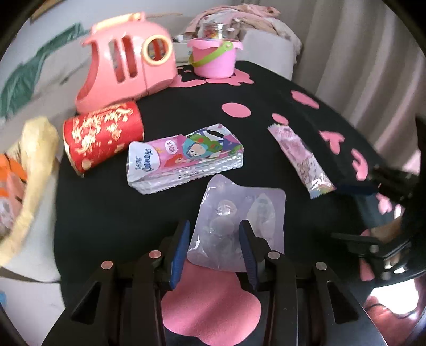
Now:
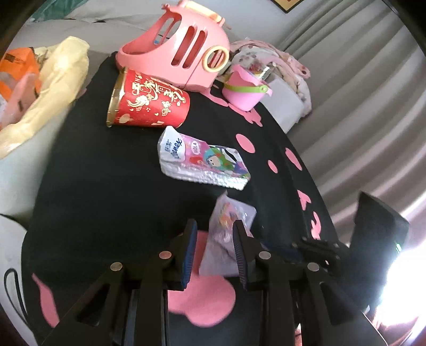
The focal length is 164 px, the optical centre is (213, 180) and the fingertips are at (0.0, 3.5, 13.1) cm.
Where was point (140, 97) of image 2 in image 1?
[84, 139]
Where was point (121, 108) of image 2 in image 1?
[74, 159]
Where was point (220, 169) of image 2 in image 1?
[205, 156]
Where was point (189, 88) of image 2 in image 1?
[155, 90]
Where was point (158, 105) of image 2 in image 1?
[105, 134]
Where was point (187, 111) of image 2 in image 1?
[139, 119]
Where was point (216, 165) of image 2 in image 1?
[200, 153]
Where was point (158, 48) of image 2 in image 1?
[96, 78]
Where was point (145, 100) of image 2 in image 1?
[89, 139]
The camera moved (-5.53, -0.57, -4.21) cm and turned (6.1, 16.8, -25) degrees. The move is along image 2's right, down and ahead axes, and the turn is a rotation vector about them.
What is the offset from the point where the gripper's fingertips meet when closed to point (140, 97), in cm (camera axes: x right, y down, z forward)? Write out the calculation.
Same point in image 1: (84, 139)
Lens distortion: too large to triangulate
Depth ≈ 12.6 cm
Right of the camera ≈ -6.8 cm
Down from the camera ≈ -7.7 cm
From the fingertips = (right, down, depth) - fingertips = (-6.8, -7.7, 12.6) - (0.0, 3.5, 13.1) = (-6.8, -11.2, -0.5) cm
Is that point where the fingertips would close? no
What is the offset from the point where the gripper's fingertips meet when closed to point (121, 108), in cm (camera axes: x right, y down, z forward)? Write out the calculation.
Same point in image 1: (74, 159)
Lens distortion: too large to triangulate
Depth ≈ 11.8 cm
Right of the camera ≈ -8.2 cm
Down from the camera ≈ -6.4 cm
From the fingertips = (right, down, depth) - fingertips = (-8.2, -6.4, 11.8) - (0.0, 3.5, 13.1) = (-8.2, -9.9, -1.3) cm
Is that point where the fingertips would close? no
